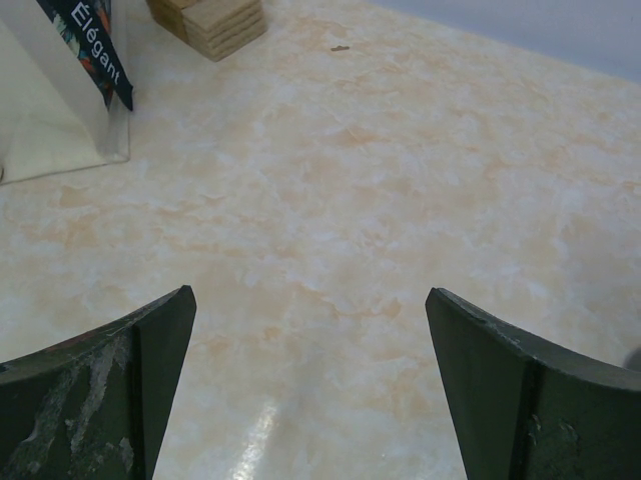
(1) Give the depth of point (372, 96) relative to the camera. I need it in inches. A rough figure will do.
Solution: 19 inches
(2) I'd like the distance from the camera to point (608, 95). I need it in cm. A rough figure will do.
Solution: 49 centimeters
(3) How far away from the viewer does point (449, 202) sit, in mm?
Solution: 416 millimeters
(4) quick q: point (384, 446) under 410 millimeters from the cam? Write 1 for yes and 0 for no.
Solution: 1
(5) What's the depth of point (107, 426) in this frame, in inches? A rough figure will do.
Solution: 3 inches
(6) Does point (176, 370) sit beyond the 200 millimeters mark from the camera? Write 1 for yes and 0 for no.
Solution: 0
